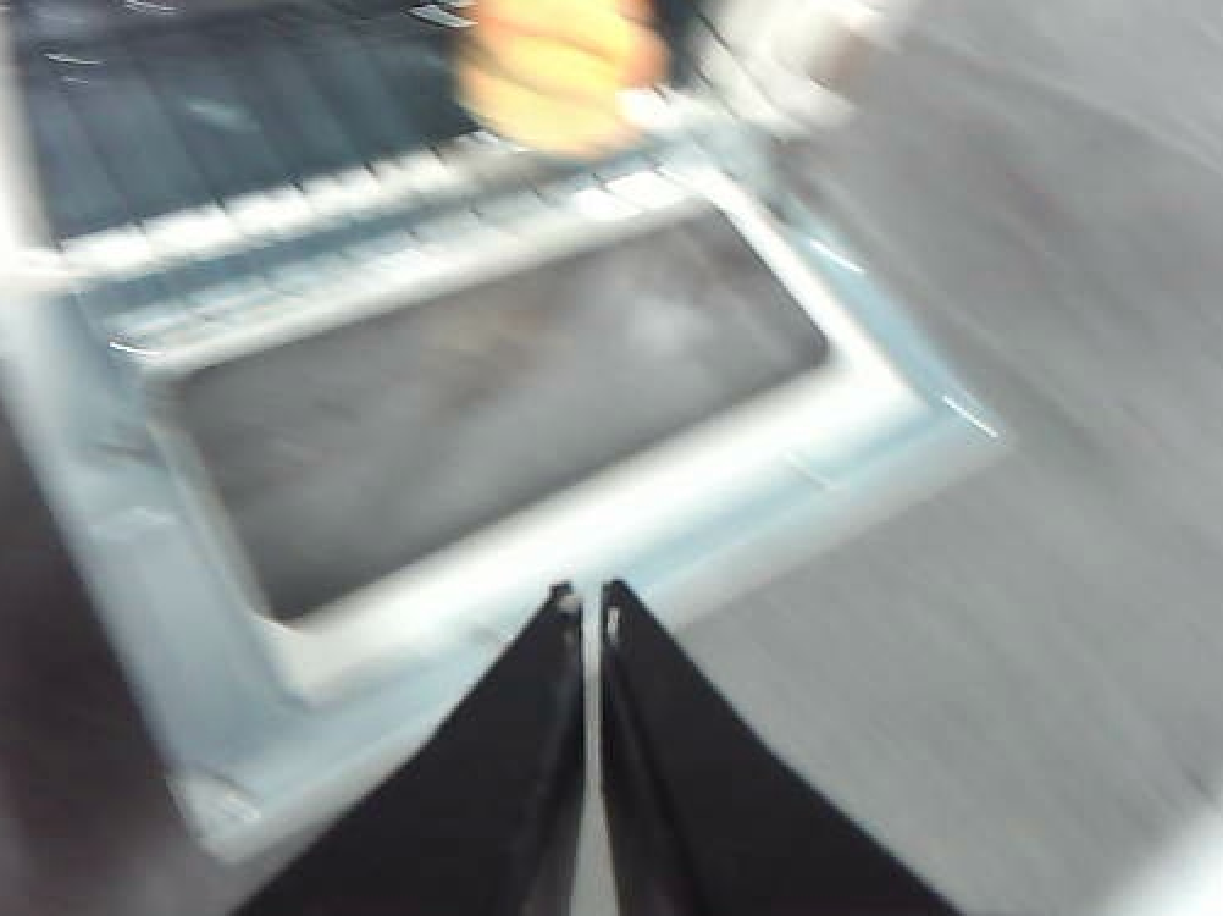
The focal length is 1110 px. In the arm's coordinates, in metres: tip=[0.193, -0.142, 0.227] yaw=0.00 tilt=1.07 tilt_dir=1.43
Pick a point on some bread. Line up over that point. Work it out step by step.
Bread: pixel (557, 8)
Spot straight below the gripper: below the picture
Offset right in the picture ≈ 0.009 m
Offset up in the picture ≈ 0.245 m
Picture right, in the arm's axes = (cos(yaw), sin(yaw)) = (cos(0.00), sin(0.00)) = (1.000, 0.000)
Picture up, in the arm's axes = (-sin(yaw), cos(yaw)) = (0.000, 1.000)
Move = offset right * picture right + offset up * picture up = 0.009 * (1.000, 0.000) + 0.245 * (0.000, 1.000) = (0.009, 0.245) m
Goal = tip + move = (0.193, -0.142) + (0.009, 0.245) = (0.202, 0.103) m
Distance to move = sqrt(0.009^2 + 0.245^2) = 0.245 m
Lined up before moving (within 0.02 m)? 0.245 >= 0.02, so no
